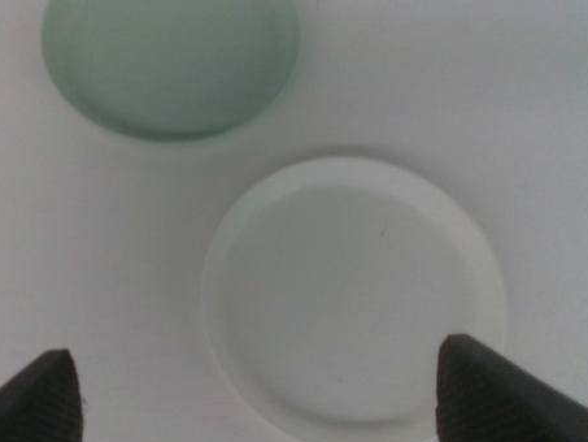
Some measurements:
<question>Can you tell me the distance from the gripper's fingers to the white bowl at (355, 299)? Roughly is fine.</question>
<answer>27 cm</answer>
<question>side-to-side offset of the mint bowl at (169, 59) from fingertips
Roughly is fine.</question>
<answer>left 6 cm</answer>
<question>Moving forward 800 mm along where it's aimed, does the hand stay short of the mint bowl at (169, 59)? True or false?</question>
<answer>false</answer>
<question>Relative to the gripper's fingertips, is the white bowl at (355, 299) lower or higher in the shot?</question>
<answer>higher</answer>
